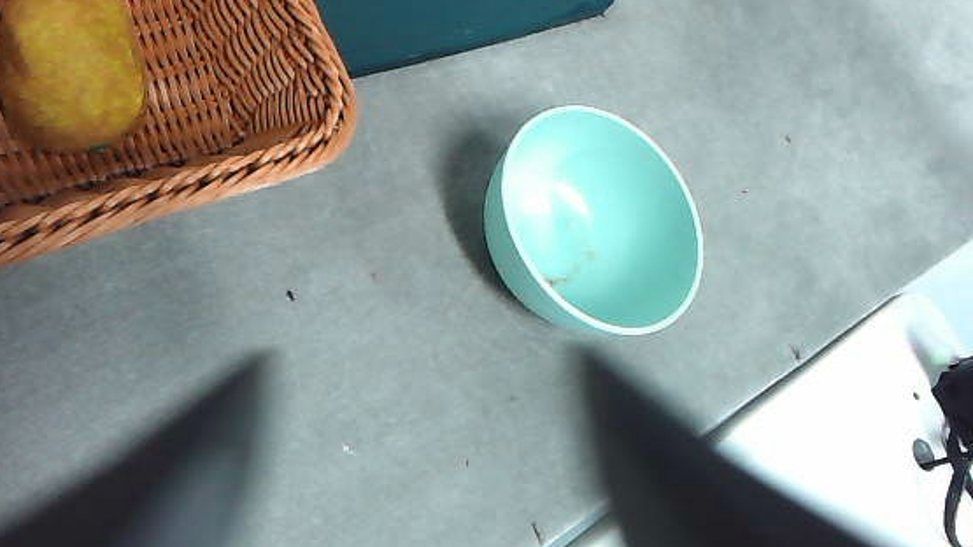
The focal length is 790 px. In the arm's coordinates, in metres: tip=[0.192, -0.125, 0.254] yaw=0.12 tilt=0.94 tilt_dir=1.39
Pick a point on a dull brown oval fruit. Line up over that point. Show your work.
Dull brown oval fruit: at (71, 69)
Going straight down, the gripper lands at: (196, 533)
Gap right in the image ≈ -0.079 m
Gap up in the image ≈ 0.150 m
Image right, in the arm's axes = (cos(yaw), sin(yaw)) = (cos(0.12), sin(0.12)) = (0.993, 0.120)
Image up, in the arm's axes = (-sin(yaw), cos(yaw)) = (-0.120, 0.993)
Move = gap right · image right + gap up · image up = -0.079 · (0.993, 0.120) + 0.150 · (-0.120, 0.993) = (-0.096, 0.139) m
Target = tip + move = (0.192, -0.125) + (-0.096, 0.139) = (0.096, 0.014) m
Length of the move = √((-0.096)² + 0.139²) = 0.169 m
Lined up to begin with (within 0.02 m)? 0.169 ≥ 0.02, so no
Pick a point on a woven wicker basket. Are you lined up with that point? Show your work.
Woven wicker basket: at (248, 34)
Going straight down, the gripper lands at: (196, 533)
Gap right in the image ≈ -0.014 m (as if seen from straight overhead; perspective puts the point's pixel right of the landing spot)
Gap up in the image ≈ 0.206 m
Image right, in the arm's axes = (cos(yaw), sin(yaw)) = (cos(0.12), sin(0.12)) = (0.993, 0.120)
Image up, in the arm's axes = (-sin(yaw), cos(yaw)) = (-0.120, 0.993)
Move = gap right · image right + gap up · image up = -0.014 · (0.993, 0.120) + 0.206 · (-0.120, 0.993) = (-0.039, 0.203) m
Target = tip + move = (0.192, -0.125) + (-0.039, 0.203) = (0.153, 0.078) m
Length of the move = √((-0.039)² + 0.203²) = 0.207 m
Lined up (within 0.02 m)? 0.207 ≥ 0.02, so no
